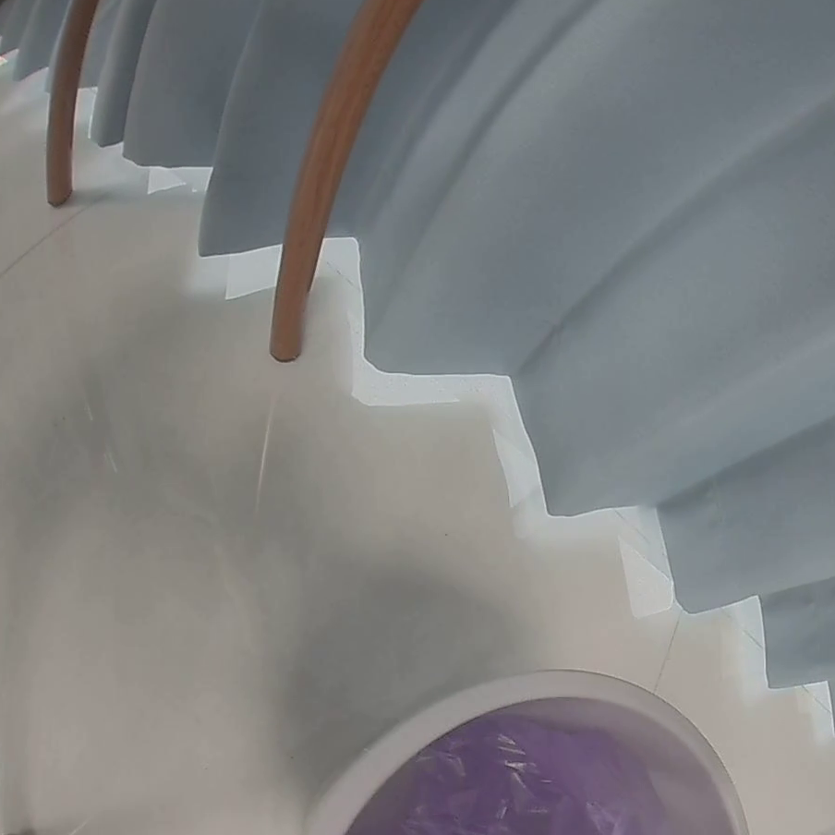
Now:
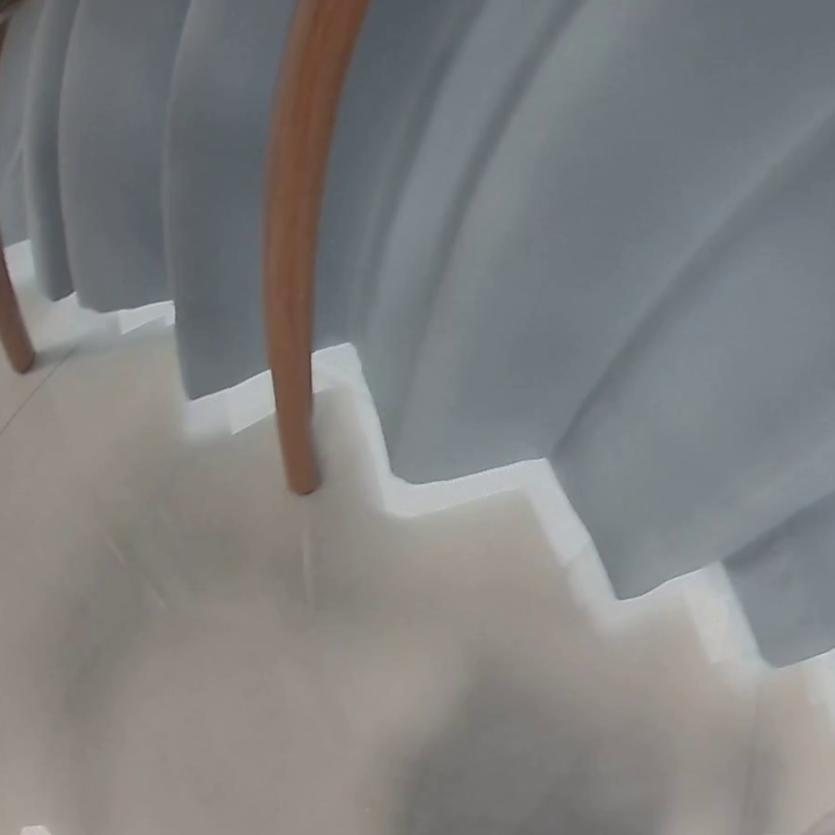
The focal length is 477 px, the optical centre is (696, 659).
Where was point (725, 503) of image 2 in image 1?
[657, 429]
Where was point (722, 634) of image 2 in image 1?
[645, 574]
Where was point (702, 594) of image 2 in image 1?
[631, 527]
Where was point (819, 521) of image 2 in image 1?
[749, 475]
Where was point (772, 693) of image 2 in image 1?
[684, 635]
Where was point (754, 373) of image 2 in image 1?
[701, 316]
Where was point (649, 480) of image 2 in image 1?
[596, 404]
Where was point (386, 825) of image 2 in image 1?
[289, 678]
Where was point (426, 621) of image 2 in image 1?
[366, 498]
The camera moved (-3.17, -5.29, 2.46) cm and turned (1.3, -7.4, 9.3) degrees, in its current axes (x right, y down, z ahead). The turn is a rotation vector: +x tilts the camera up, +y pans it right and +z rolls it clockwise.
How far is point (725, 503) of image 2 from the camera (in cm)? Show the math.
Same point in image 1: (657, 429)
Lens distortion: too large to triangulate
Depth ~ 30.8 cm
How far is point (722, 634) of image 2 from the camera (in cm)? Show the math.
Same point in image 1: (645, 574)
Lens distortion: small
Without the rotation = (645, 574) rotated by (-1.3, 7.4, -9.3) degrees = (695, 590)
Parallax in y = 590 - 634 = -44 px
Pixels from centre = 590 - 659 = -69 px
Depth = (focal length * move down - pixels from centre * move ahead) / parallax = (477 * (-5.29) - (-69) * 2.46) / (-44) = (-2523.33 - (-169.74)) / (-44) = -2353.59 / (-44) = 53.5 cm
